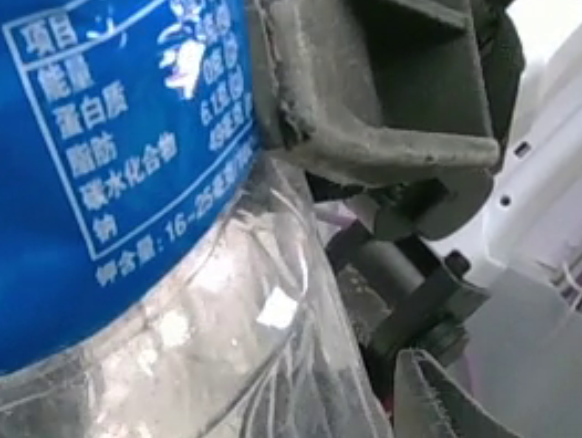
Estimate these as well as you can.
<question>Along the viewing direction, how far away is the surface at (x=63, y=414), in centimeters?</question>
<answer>8.0</answer>
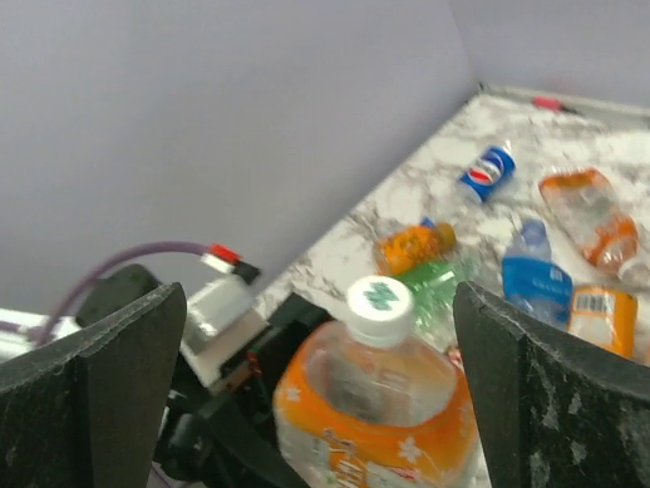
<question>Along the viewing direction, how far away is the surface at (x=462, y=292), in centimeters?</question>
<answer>13.6</answer>
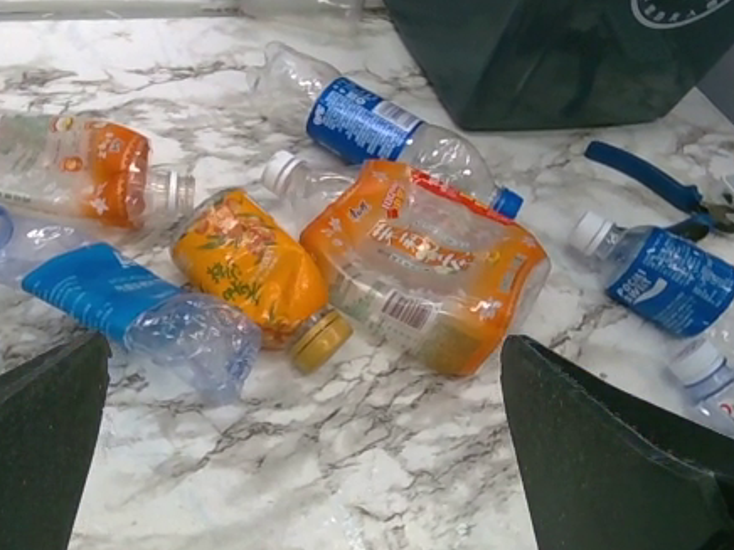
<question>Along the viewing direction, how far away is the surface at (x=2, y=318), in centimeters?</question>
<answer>37.3</answer>
